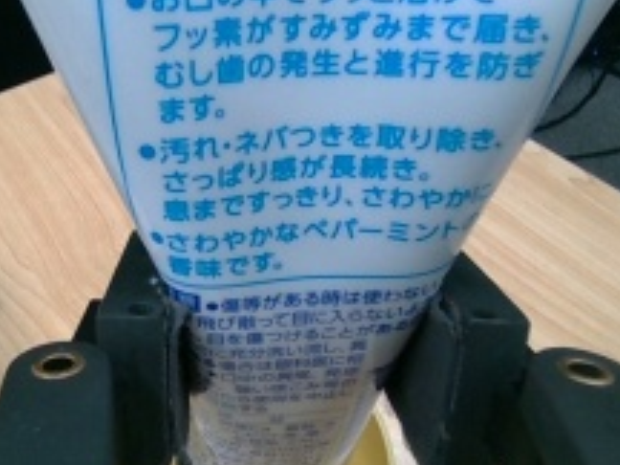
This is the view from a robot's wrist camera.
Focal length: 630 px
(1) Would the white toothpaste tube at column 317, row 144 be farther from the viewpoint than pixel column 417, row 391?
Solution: No.
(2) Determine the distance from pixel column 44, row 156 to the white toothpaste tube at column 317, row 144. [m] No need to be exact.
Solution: Approximately 0.40 m.
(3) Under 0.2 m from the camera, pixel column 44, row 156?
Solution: No.
